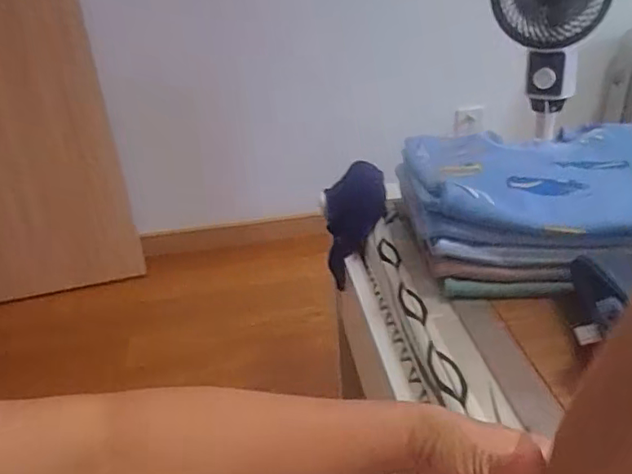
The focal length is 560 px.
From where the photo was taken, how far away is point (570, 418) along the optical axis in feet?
0.93

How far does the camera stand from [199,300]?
1412mm

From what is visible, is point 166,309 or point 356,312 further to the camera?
point 166,309

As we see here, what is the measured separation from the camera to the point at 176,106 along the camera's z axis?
1296 mm

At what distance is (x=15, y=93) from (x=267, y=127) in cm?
54.6

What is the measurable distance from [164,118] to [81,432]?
1.15 m

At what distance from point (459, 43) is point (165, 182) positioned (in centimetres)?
82.3

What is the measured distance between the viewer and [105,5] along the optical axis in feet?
3.49

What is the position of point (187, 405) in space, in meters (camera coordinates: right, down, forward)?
(-0.078, 0.103, 0.353)

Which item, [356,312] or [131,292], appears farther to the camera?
[131,292]

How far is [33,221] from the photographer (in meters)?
1.46

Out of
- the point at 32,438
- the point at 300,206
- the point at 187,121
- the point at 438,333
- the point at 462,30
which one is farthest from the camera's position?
the point at 300,206

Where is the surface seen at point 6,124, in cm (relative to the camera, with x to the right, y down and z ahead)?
(-69.1, -25.4, 130.2)

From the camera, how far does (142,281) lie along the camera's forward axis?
1.48 m

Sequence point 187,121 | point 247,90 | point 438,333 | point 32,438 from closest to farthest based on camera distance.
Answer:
1. point 32,438
2. point 438,333
3. point 247,90
4. point 187,121

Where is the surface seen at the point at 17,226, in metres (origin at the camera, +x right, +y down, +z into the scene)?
(-0.744, -0.028, 1.456)

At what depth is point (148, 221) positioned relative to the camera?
157.2 cm

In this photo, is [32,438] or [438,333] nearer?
[32,438]

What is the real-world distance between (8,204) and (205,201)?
18.38 inches

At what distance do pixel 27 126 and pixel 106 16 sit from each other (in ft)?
1.22

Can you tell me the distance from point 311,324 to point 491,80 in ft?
2.33

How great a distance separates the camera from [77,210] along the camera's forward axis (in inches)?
57.59

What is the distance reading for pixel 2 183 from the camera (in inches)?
54.78
